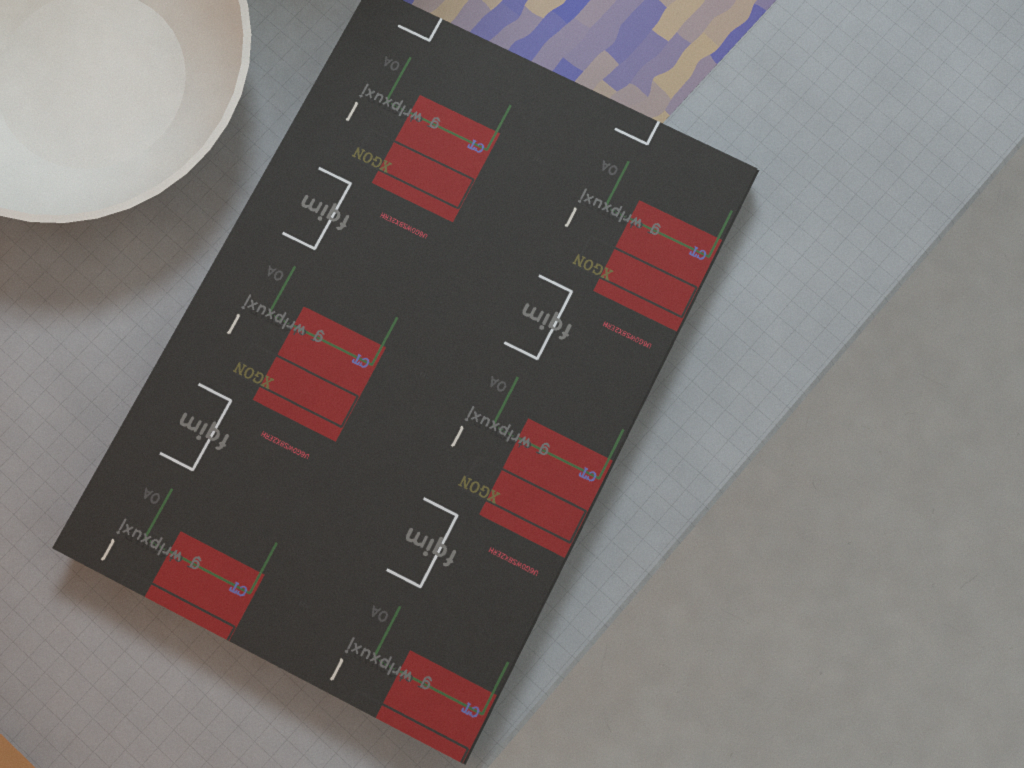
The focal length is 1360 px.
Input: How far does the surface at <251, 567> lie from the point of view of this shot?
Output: I'd say 49.5 centimeters.
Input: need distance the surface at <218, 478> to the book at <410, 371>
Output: Approximately 8.1 centimeters.
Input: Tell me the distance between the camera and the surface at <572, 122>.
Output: It's roughly 52.6 centimeters from the lens.
